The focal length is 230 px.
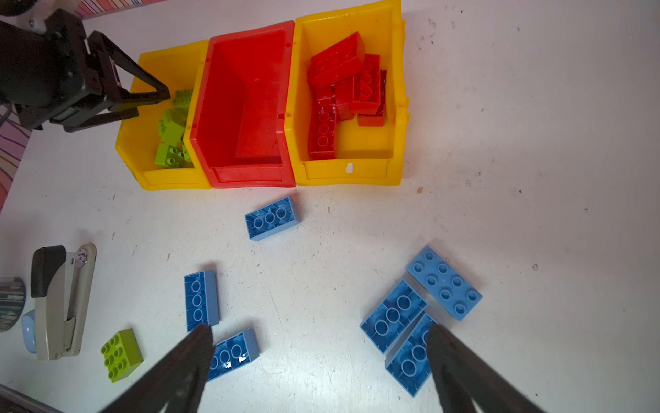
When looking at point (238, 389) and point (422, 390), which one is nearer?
point (422, 390)

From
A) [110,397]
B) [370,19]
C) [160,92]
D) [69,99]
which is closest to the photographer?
[69,99]

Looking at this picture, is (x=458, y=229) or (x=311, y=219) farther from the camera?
(x=311, y=219)

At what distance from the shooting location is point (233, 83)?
33.7 centimetres

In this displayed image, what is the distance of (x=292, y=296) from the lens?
0.281 metres

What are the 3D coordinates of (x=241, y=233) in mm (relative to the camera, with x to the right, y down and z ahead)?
(-104, 36, 318)

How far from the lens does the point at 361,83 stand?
27.0cm

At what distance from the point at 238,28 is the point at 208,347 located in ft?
1.608

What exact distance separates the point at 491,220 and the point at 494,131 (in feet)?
0.321

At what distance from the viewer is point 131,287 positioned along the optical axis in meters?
0.344

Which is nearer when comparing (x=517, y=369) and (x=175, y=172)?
(x=517, y=369)

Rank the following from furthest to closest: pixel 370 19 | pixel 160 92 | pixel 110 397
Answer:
pixel 110 397, pixel 160 92, pixel 370 19

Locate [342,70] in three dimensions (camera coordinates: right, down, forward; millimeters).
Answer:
(29, -142, 262)

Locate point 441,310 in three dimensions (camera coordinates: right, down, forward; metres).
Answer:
(0.127, 0.102, 0.238)

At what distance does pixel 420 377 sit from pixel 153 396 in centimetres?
22.9

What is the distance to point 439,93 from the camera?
0.292 m

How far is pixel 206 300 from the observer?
0.283 meters

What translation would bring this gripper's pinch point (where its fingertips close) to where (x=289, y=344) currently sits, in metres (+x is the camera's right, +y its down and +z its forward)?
(-0.031, 0.101, 0.175)

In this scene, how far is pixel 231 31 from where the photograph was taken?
16.54 inches

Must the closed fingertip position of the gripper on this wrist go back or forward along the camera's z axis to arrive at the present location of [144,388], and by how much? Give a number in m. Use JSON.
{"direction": "back", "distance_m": 0.032}

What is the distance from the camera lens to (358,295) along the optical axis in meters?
0.262

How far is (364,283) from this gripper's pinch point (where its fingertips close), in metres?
0.180

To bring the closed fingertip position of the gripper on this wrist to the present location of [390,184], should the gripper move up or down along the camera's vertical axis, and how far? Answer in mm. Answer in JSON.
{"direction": "up", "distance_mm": 72}

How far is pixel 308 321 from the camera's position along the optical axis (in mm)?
269

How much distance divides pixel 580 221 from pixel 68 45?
1.607 ft

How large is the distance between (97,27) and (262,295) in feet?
2.348

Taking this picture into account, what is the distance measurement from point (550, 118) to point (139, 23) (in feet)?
2.433
